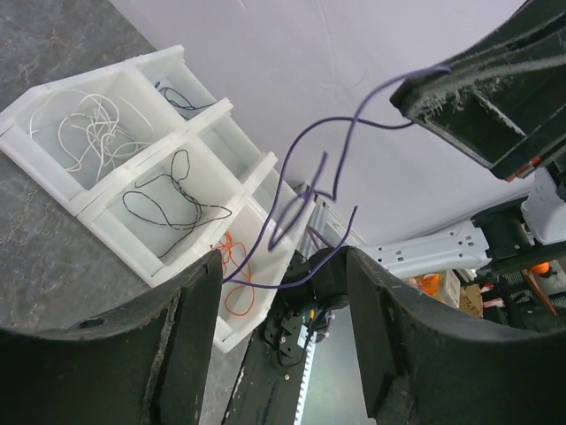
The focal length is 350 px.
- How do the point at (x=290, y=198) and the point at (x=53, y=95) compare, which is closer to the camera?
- the point at (x=53, y=95)
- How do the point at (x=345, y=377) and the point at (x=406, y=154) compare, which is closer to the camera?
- the point at (x=345, y=377)
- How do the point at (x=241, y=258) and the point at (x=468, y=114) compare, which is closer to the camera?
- the point at (x=468, y=114)
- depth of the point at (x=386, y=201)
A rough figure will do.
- about 0.81 metres
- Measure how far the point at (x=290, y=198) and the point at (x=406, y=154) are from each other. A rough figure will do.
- about 0.26 metres
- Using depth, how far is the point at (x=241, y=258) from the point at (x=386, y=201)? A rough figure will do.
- about 0.41 metres
